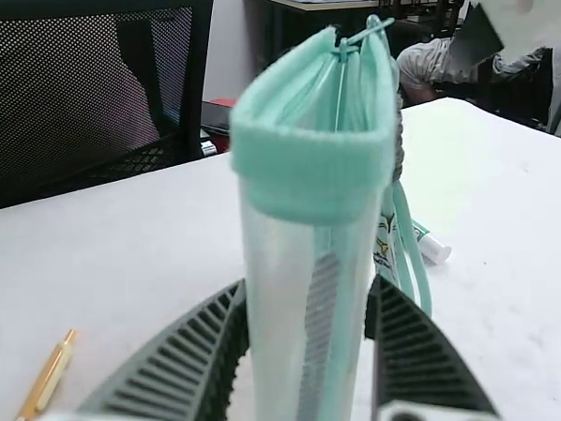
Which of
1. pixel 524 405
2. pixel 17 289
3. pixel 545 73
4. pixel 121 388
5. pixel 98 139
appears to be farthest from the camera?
pixel 545 73

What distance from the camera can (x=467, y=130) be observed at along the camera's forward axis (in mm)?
595

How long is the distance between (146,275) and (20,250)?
129mm

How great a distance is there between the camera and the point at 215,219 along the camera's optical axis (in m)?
0.419

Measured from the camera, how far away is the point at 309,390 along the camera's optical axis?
129 mm

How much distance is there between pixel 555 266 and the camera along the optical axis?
365 millimetres

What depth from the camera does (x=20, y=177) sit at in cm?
58.3

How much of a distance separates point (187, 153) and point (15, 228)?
14.00 inches

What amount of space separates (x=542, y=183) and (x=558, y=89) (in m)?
1.515

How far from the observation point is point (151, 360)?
96 millimetres

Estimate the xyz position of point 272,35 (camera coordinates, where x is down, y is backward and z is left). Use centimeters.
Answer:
(-97.2, -234.5, 4.4)

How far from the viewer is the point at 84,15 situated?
48.9 cm

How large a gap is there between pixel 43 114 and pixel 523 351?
1.911ft

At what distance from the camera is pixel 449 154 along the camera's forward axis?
0.539 metres

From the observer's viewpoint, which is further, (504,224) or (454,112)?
(454,112)

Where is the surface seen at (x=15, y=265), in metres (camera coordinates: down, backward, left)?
(0.048, -0.369, 0.231)

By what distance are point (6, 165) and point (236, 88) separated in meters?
2.065

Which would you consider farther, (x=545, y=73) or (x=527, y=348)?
(x=545, y=73)

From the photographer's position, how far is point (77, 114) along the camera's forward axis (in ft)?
1.894

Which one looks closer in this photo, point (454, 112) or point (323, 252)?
point (323, 252)

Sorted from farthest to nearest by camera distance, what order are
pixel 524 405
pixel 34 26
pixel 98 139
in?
pixel 98 139 > pixel 34 26 > pixel 524 405

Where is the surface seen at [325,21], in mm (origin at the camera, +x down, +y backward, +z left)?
(-1067, -2390, -256)

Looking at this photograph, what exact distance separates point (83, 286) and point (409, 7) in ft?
8.457
